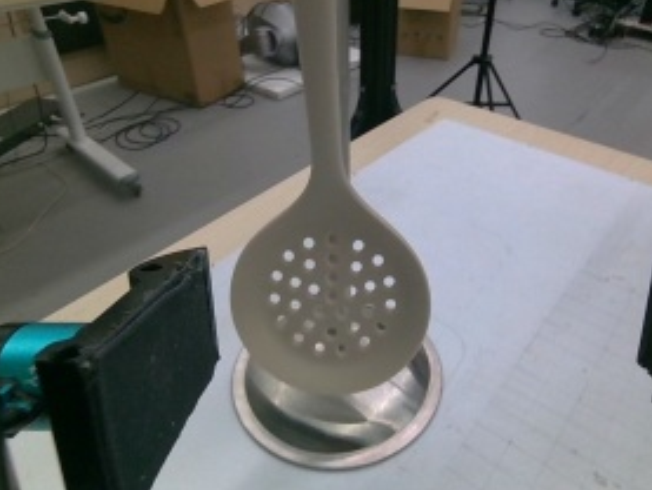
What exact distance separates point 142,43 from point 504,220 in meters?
2.120

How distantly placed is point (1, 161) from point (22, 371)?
2.187m

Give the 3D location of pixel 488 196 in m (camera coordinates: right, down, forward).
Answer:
(0.177, -0.052, 0.541)

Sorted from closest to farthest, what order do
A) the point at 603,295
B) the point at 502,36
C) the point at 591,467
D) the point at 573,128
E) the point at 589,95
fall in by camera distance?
the point at 591,467 < the point at 603,295 < the point at 573,128 < the point at 589,95 < the point at 502,36

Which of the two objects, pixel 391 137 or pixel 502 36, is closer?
pixel 391 137

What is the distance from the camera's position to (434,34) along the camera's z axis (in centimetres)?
261.6

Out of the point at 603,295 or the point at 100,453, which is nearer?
the point at 100,453

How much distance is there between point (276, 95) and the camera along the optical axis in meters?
2.302

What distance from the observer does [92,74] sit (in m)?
2.483

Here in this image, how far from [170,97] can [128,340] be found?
8.007 feet

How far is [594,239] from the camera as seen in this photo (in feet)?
1.566

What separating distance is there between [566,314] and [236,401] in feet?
0.874

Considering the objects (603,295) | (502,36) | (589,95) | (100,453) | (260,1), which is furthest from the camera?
(502,36)

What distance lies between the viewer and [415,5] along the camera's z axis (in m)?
2.555

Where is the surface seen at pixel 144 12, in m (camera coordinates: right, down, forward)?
(-0.710, -0.917, 2.100)

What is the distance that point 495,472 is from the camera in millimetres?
304

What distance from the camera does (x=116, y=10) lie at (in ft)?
7.176

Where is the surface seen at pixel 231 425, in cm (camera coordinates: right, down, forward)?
(-6.1, 11.8, 34.1)

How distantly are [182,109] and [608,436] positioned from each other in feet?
7.235

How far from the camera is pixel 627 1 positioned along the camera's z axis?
307.0cm

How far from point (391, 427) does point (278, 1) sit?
8.851ft

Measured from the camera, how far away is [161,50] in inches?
86.11

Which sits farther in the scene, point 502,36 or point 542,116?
point 502,36
